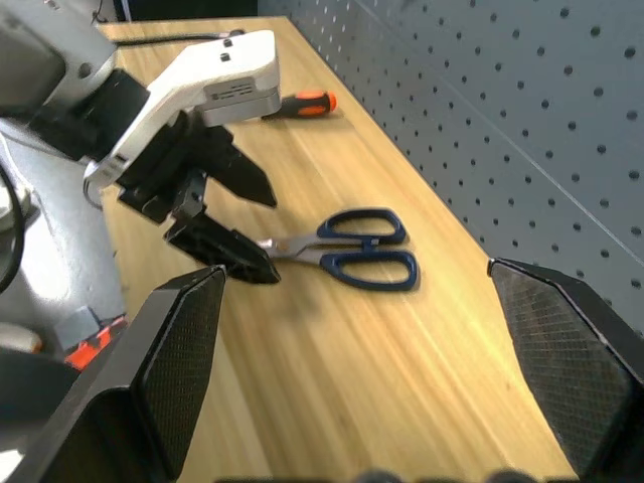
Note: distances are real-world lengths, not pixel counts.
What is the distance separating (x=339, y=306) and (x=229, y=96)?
0.551 feet

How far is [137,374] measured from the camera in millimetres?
62

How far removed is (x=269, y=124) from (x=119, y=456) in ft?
1.279

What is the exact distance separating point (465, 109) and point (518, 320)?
0.266 m

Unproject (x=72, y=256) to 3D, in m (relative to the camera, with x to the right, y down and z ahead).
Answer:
(-0.656, 0.039, 1.058)

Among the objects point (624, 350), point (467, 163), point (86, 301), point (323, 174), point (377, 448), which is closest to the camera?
point (624, 350)

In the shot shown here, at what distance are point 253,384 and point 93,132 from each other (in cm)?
16.8

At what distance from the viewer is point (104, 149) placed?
0.627ft

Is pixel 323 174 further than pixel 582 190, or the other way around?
pixel 323 174

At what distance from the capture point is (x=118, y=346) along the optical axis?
0.068 meters

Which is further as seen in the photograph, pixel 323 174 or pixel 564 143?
pixel 323 174

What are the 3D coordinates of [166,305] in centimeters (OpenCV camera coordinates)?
(-2.9, 1.2, 7.7)

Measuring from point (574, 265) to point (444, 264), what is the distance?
0.094 metres

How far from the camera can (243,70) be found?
0.181m

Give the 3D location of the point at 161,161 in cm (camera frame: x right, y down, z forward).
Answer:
(-8.2, -4.2, 20.9)

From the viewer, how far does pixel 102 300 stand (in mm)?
990

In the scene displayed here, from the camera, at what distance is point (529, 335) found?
0.284 feet

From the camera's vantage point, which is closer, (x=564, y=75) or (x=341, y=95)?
(x=564, y=75)

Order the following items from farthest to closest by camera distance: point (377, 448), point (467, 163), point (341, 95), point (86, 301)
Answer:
point (86, 301)
point (341, 95)
point (467, 163)
point (377, 448)

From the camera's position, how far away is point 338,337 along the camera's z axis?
10.92 inches

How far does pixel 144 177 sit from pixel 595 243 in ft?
0.898

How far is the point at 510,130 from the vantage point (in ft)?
0.933

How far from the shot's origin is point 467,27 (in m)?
0.297
